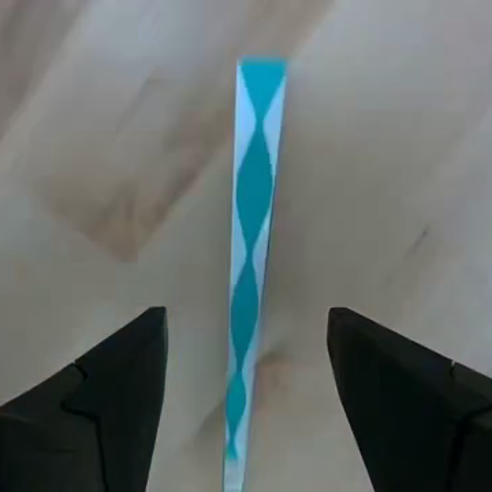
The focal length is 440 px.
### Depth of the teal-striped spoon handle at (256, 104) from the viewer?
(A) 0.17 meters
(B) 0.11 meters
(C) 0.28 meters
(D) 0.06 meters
B

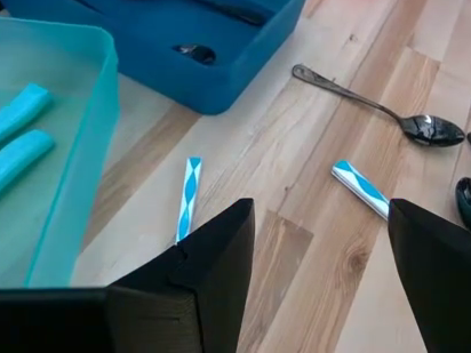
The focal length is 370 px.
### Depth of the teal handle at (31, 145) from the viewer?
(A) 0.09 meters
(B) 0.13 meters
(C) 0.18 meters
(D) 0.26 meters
D

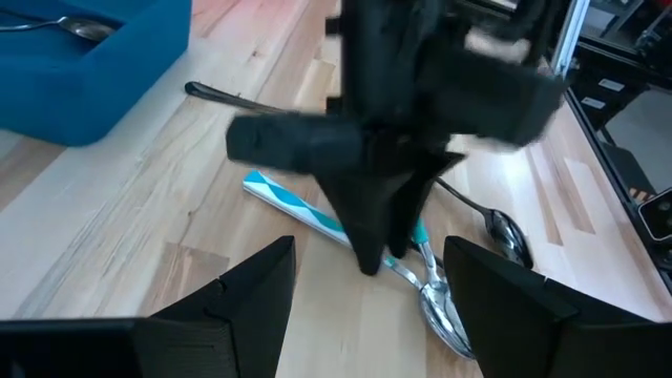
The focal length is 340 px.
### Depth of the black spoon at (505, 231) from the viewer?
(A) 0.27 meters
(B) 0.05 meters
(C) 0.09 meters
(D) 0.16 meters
A

